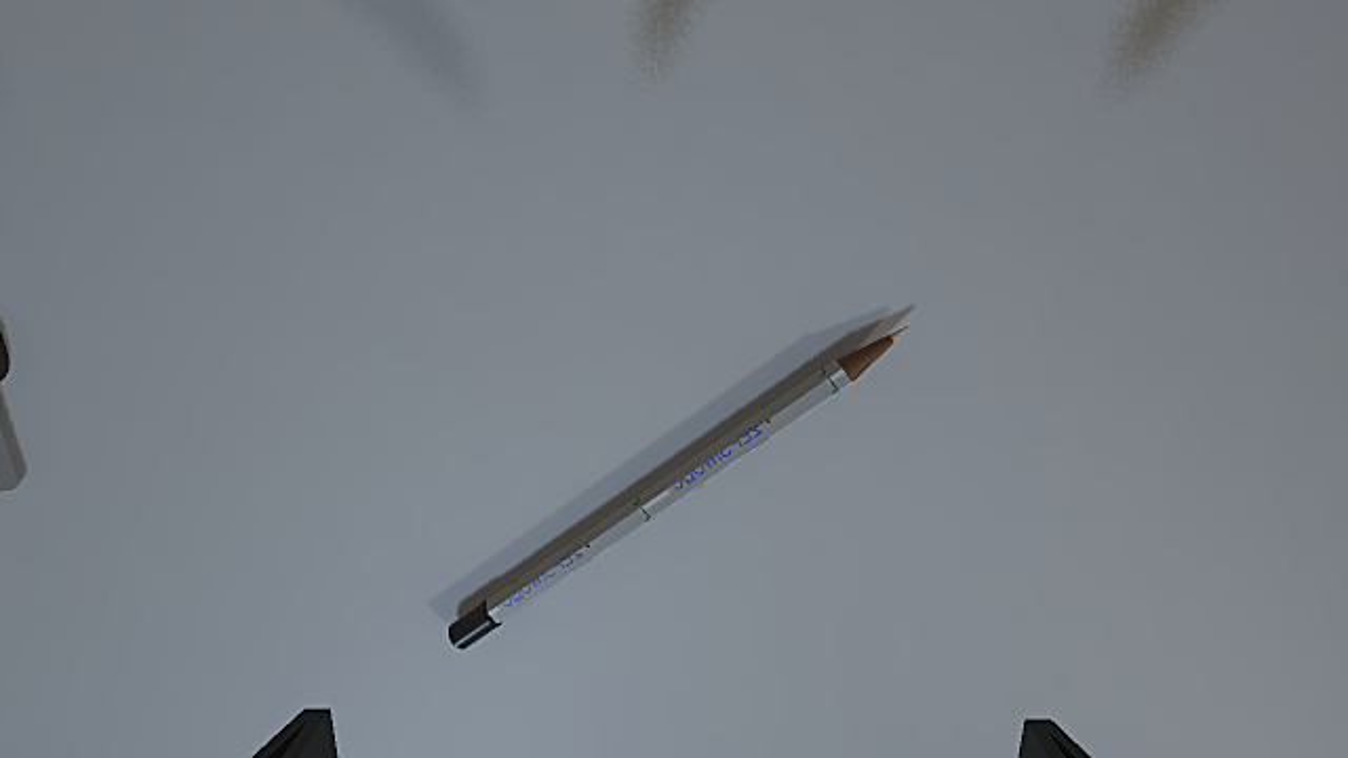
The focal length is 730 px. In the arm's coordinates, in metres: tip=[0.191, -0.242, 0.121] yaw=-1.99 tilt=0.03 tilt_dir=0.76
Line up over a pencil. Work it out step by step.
Pencil: pixel (668, 491)
Going straight down, the gripper lands at: (687, 487)
Error right in the picture ≈ -0.005 m
Error up in the picture ≈ -0.001 m
Picture right, in the arm's axes = (cos(yaw), sin(yaw)) = (cos(-1.99), sin(-1.99)) = (-0.407, -0.913)
Picture up, in the arm's axes = (-sin(yaw), cos(yaw)) = (0.913, -0.407)
Move = error right × picture right + error up × picture up = -0.005 × (-0.407, -0.913) + (-0.001) × (0.913, -0.407) = (0.001, 0.005) m
Goal = tip + move = (0.191, -0.242) + (0.001, 0.005) = (0.192, -0.237) m
Distance to move = √(0.001² + 0.005²) = 0.005 m
Lined up before moving (within 0.02 m)? 0.005 < 0.02, so yes
